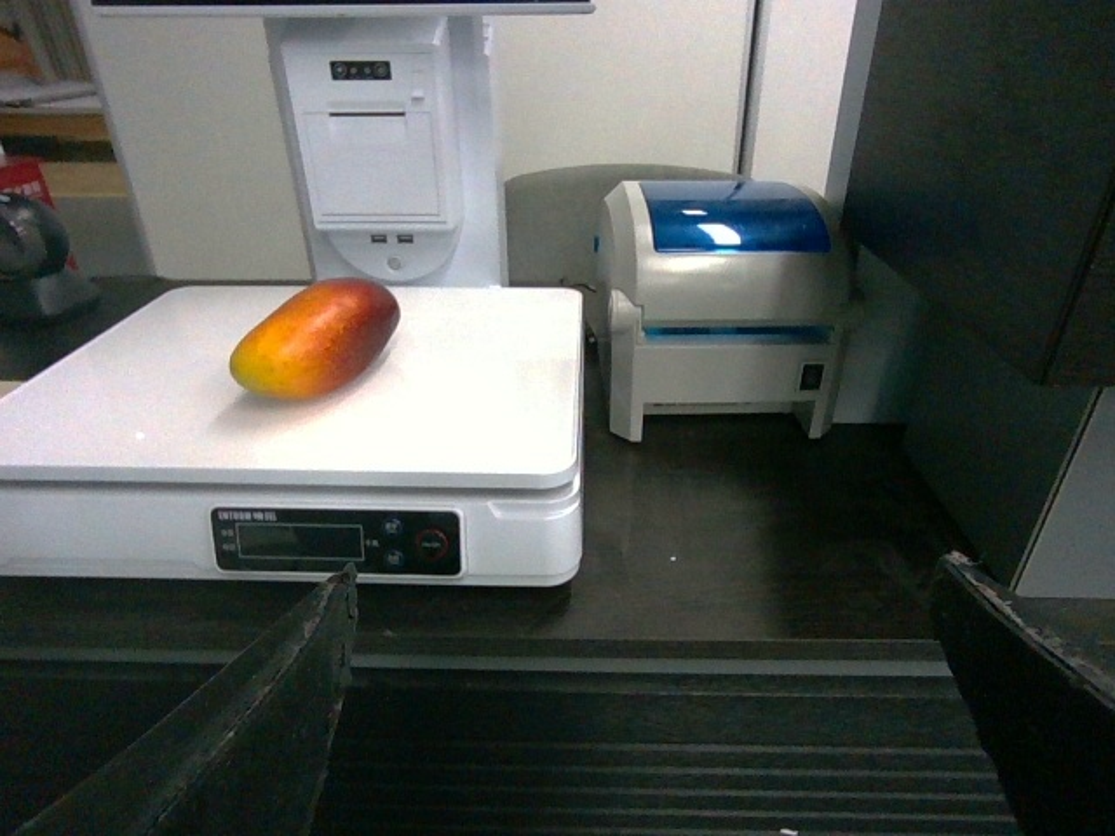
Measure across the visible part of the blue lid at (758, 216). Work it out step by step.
True size ≈ 12.1 cm
Opposite edges: (650, 216), (821, 216)
Size in the image = 821 − 650 = 171 px
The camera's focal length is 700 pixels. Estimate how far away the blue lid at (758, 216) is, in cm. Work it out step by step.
Depth = focal length × true size ÷ size in the image = 700 × 12.1 ÷ 171 = 49.5 cm
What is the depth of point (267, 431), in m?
0.388
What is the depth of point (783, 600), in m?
0.401
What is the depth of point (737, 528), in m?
0.458
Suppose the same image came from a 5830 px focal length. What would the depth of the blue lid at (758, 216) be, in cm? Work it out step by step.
Depth = focal length × true size ÷ size in the image = 5830 × 12.1 ÷ 171 = 412.5 cm
